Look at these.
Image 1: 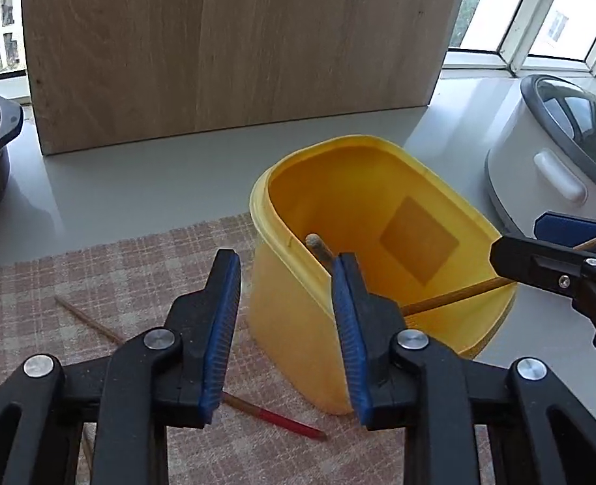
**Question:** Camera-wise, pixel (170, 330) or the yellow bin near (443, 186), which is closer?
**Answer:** pixel (170, 330)

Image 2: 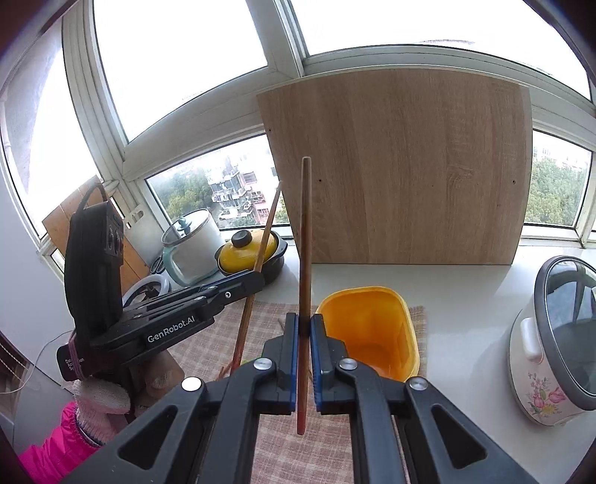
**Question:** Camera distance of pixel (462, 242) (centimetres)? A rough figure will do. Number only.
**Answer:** 41

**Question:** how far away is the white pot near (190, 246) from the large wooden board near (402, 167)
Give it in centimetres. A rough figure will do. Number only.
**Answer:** 54

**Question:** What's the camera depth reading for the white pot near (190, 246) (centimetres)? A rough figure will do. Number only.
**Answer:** 57

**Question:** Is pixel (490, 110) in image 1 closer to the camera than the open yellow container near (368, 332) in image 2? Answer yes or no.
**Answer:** No.

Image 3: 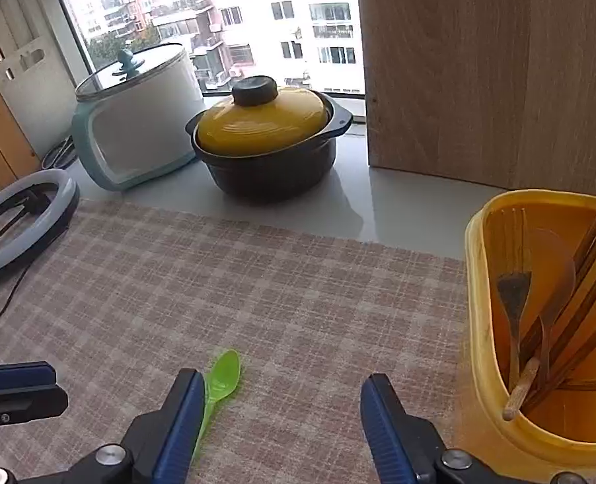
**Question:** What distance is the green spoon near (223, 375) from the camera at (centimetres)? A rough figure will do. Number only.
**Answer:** 30

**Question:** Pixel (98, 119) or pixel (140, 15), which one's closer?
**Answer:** pixel (98, 119)

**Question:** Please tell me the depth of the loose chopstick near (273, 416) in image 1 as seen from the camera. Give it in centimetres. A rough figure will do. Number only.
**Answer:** 26

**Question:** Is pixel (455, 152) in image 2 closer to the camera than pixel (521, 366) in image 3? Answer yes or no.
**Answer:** No.

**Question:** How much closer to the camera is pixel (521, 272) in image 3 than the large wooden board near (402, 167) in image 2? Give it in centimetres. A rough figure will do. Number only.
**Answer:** 16

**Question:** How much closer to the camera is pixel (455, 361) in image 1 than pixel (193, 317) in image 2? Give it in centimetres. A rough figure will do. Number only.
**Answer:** 4

